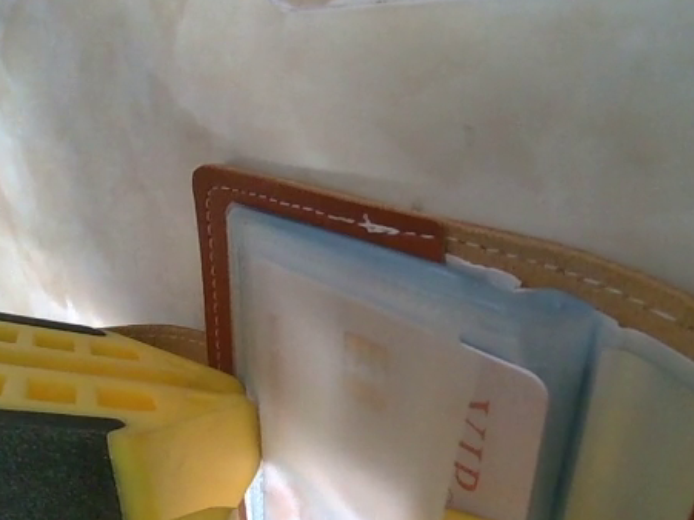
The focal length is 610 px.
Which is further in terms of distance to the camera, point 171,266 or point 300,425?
point 171,266

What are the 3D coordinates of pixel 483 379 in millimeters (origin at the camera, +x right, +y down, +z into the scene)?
(18, 16, 80)

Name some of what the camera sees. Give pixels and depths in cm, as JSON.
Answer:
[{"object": "pale credit card", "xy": [340, 439], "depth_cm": 9.9}]

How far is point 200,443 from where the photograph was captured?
0.10m

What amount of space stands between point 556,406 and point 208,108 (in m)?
0.08

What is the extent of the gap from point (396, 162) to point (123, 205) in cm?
8.6

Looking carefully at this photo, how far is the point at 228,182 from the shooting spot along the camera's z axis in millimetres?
116

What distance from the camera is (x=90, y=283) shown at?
0.18 metres

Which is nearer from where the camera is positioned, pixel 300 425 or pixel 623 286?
pixel 623 286

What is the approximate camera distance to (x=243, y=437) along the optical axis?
11.1cm

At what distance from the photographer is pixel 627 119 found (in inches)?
2.80

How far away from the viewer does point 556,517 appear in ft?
0.27

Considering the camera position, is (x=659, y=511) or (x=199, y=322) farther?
(x=199, y=322)

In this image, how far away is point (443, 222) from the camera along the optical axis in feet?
0.29

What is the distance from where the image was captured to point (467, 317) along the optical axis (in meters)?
0.08

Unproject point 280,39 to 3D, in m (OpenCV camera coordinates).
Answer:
(-0.011, -0.036, 0.102)

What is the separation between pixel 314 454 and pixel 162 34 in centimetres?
8.7

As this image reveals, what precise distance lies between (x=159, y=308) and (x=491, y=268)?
10.0cm
